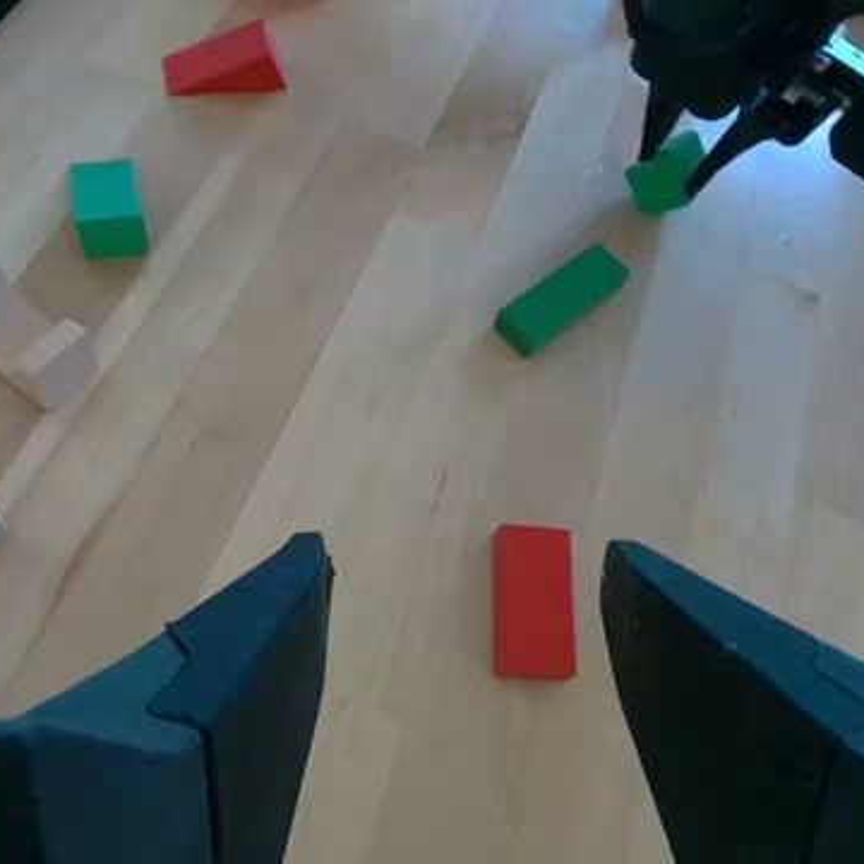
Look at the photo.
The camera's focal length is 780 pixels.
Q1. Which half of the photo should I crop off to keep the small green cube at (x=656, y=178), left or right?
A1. Left

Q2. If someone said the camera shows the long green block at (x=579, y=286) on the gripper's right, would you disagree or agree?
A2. Agree

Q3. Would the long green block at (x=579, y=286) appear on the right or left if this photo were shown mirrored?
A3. Left

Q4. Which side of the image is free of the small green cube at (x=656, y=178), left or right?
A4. Left

